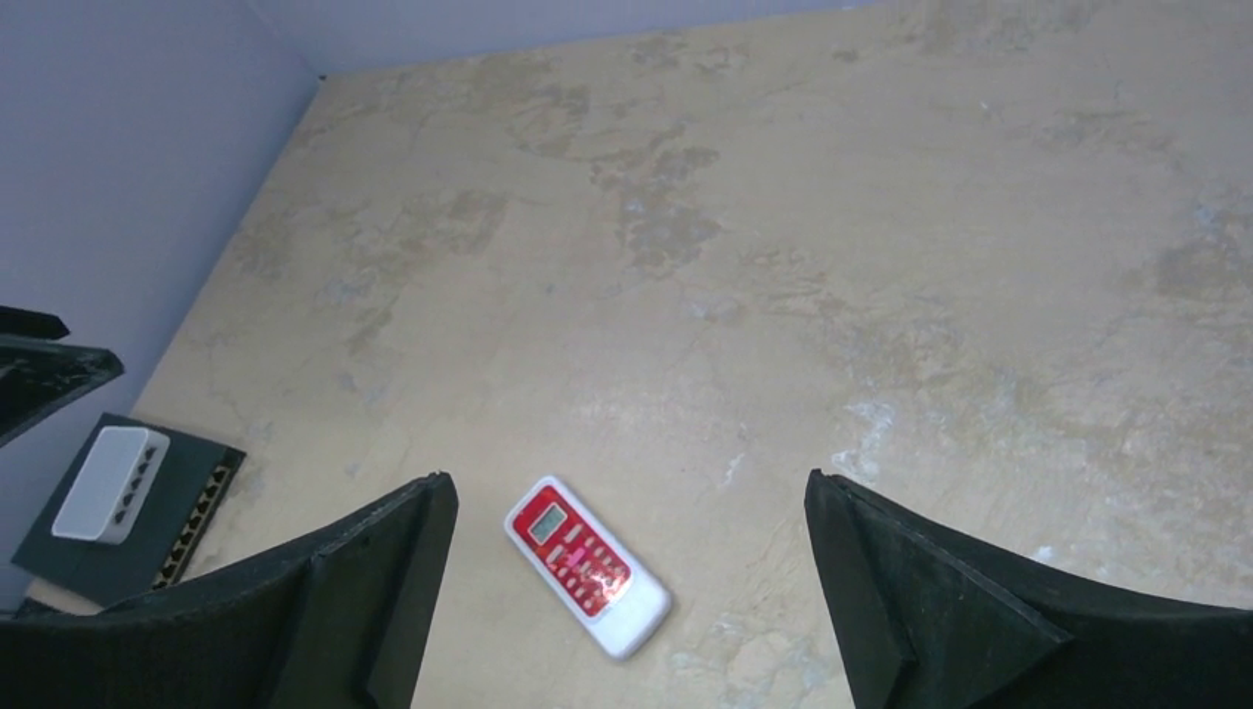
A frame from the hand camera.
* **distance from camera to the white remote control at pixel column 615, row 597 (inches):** 16.4
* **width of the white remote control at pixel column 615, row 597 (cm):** 5.3
